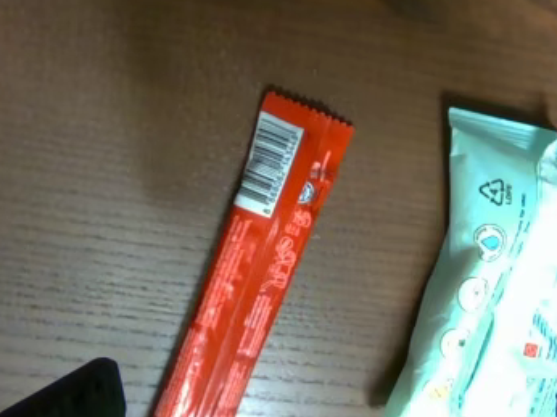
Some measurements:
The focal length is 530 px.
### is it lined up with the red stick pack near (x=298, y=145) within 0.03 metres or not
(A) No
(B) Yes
(B) Yes

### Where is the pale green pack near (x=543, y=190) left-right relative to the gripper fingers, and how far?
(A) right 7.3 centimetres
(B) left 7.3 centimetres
(A) right 7.3 centimetres

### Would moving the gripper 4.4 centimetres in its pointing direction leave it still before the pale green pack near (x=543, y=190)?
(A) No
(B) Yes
(B) Yes

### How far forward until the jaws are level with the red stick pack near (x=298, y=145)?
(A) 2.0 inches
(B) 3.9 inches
(B) 3.9 inches

